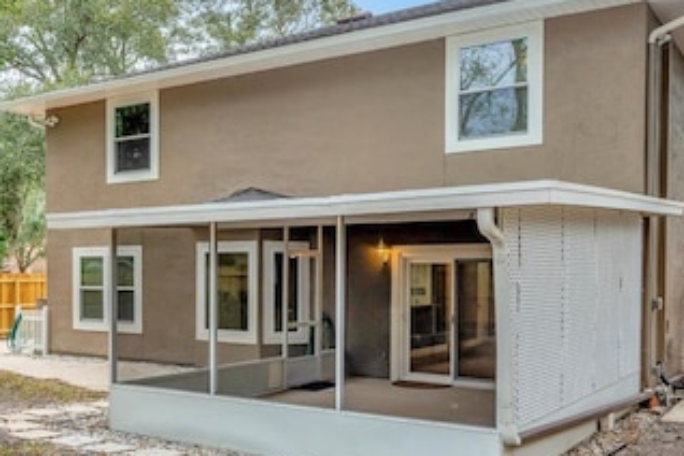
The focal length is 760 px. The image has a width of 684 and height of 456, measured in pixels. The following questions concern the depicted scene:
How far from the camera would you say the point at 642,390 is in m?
9.86

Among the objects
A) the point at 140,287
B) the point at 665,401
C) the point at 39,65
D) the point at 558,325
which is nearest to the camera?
the point at 558,325

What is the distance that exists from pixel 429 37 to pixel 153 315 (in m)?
6.61

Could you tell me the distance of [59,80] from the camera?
2577cm

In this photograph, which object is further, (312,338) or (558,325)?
(312,338)

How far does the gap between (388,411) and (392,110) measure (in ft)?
15.3

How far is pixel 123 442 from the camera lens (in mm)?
8006

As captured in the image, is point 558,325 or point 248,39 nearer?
point 558,325

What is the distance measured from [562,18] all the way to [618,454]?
211 inches

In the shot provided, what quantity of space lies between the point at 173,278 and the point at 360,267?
371 centimetres

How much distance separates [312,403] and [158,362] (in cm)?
486

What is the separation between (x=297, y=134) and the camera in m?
12.2

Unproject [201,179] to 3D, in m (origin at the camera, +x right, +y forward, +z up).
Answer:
(-2.47, 13.25, 0.83)

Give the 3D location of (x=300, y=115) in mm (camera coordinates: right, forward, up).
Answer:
(-686, 12209, 1759)

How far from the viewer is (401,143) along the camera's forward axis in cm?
1110

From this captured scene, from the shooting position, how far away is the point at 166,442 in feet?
26.6

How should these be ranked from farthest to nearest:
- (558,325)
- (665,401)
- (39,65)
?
(39,65), (665,401), (558,325)

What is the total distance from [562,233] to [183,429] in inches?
174

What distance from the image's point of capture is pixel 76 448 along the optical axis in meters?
7.57

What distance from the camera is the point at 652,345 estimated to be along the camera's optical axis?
34.1 ft

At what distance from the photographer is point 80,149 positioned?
1481 cm

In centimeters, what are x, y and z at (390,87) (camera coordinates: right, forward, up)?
(67, 1129, 201)

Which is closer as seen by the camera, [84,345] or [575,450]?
[575,450]
